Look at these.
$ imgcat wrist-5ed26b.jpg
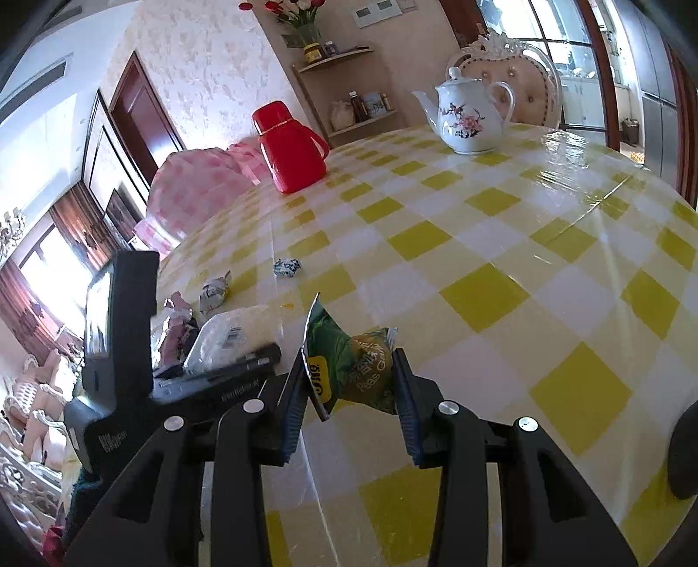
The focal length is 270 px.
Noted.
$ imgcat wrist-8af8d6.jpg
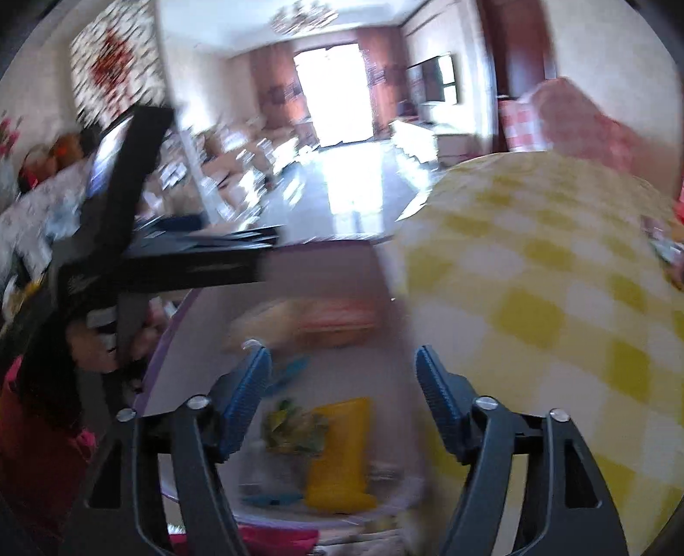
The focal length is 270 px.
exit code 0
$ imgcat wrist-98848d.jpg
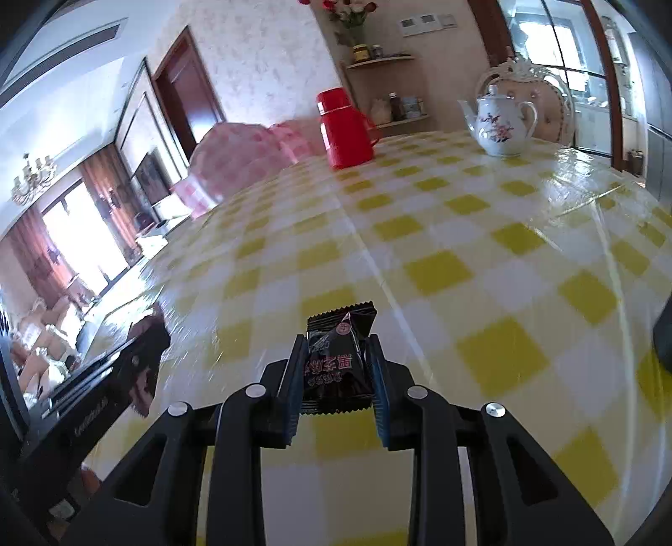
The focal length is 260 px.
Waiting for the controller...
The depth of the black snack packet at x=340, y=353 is 10.3 cm.
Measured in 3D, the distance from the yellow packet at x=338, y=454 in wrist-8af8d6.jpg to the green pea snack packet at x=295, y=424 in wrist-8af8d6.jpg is 5.4 cm.
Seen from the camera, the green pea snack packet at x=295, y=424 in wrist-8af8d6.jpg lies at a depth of 22.8 cm.
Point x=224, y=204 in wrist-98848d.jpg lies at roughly 83.2 cm from the camera.
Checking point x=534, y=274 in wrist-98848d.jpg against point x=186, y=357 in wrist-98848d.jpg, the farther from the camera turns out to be point x=186, y=357 in wrist-98848d.jpg.
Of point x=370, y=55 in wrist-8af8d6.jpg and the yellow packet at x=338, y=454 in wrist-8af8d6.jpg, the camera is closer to the yellow packet at x=338, y=454 in wrist-8af8d6.jpg.
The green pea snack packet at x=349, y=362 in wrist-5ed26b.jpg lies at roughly 10.4 cm from the camera.
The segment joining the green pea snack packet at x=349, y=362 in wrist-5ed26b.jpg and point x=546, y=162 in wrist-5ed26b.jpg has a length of 43.6 cm.
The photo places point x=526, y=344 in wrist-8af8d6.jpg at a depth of 16.0 cm.
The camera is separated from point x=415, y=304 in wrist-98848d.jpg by 21.6 cm.
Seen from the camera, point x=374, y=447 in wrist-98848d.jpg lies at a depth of 13.1 cm.
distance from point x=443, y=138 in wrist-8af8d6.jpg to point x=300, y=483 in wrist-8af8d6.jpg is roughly 321.6 cm
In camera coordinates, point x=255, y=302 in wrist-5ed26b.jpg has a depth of 30.9 cm.
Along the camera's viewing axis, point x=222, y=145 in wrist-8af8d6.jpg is 293.4 cm out.
